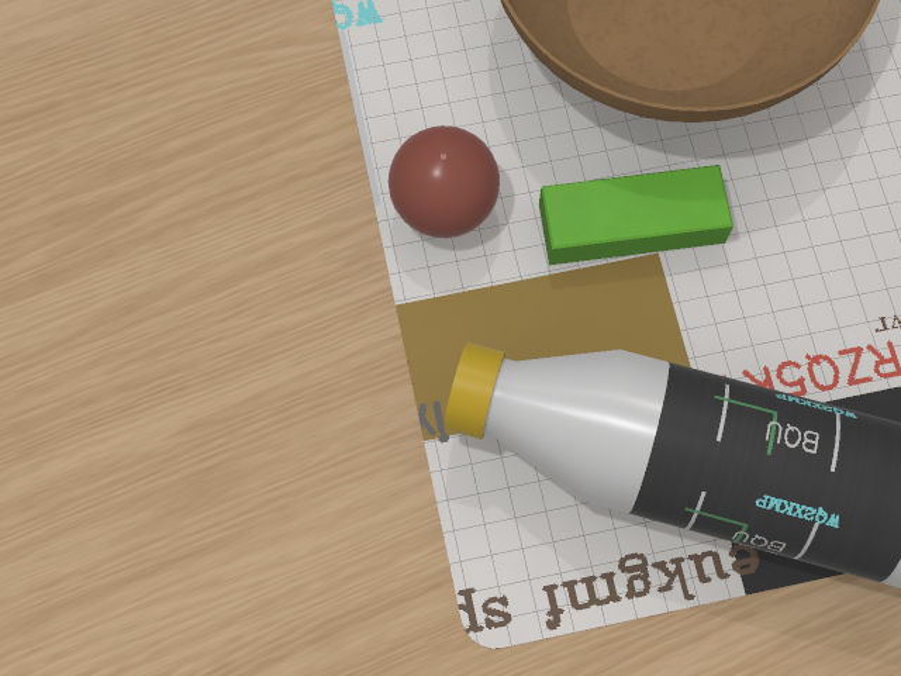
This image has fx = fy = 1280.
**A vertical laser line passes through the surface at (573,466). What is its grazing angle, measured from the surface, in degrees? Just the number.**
31

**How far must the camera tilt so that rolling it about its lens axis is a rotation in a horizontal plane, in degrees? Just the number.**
19

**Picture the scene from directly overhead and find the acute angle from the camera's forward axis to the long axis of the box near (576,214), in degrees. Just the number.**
83

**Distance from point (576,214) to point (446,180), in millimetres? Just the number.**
51

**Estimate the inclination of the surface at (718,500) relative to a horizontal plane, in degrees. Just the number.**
47

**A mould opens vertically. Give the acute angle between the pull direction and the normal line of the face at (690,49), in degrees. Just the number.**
0

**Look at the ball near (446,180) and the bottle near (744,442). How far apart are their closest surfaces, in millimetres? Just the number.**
44

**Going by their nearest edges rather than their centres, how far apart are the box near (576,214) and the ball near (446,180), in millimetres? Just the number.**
15

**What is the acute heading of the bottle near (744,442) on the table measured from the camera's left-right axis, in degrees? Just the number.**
16

